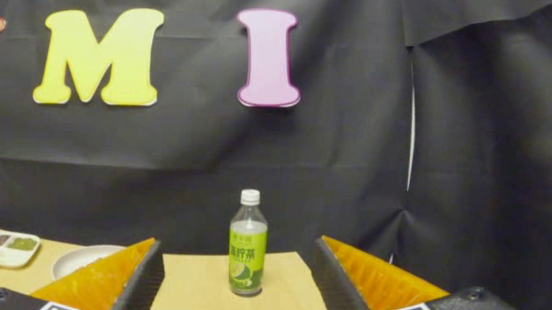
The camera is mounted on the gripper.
closer: the surface at (299, 31) or the green bottle located at (246, 243) ... The green bottle located at (246, 243).
sensor-to-surface at (355, 56) distance ... 79.6 centimeters.
closer to camera (the surface at (268, 23) vs the surface at (344, 306)) ... The surface at (344, 306).
spatial distance the surface at (167, 25) to the green bottle located at (246, 243) ... 62.6 centimeters.
which nearer the surface at (167, 25) or the surface at (379, 271) ... The surface at (379, 271).
real distance the surface at (228, 113) to the surface at (299, 31) ... 32.0 centimeters.
the surface at (228, 113) z distance from camera ... 71.9 centimeters.
straight-line distance the surface at (344, 306) to the surface at (379, 271) ... 2.3 centimeters.
